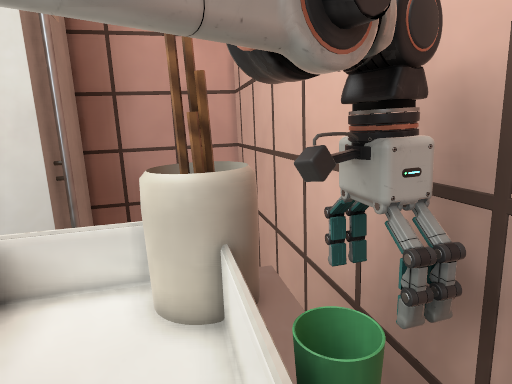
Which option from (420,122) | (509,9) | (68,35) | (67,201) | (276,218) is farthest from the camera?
(68,35)

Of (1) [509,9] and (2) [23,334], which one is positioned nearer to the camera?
(1) [509,9]

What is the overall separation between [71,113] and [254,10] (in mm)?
1332

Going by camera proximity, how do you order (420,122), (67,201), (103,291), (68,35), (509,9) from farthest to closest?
(68,35) → (67,201) → (103,291) → (420,122) → (509,9)

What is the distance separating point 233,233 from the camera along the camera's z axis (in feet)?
1.292

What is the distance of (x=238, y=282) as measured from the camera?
0.294 meters

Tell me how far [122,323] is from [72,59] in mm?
1291

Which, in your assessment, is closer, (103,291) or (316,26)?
(316,26)

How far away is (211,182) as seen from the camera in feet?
1.220

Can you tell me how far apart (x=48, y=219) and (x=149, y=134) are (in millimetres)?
579

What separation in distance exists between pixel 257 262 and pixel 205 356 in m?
0.138

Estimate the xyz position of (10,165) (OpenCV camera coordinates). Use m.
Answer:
(-0.717, -0.077, 0.963)

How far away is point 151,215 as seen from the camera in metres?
0.390

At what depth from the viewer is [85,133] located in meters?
1.392

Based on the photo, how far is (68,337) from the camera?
38.8 centimetres

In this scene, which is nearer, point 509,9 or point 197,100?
point 509,9

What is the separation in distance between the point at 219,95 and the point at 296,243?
2.929ft

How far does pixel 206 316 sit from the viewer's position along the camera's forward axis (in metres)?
0.401

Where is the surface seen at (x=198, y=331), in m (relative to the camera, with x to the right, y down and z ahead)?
(-0.068, 0.165, 0.389)

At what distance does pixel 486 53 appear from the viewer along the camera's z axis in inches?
12.03

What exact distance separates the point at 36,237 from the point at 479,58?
1.896 feet

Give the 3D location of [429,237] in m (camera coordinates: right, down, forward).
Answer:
(0.146, 0.038, 0.277)

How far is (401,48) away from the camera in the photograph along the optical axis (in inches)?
10.32
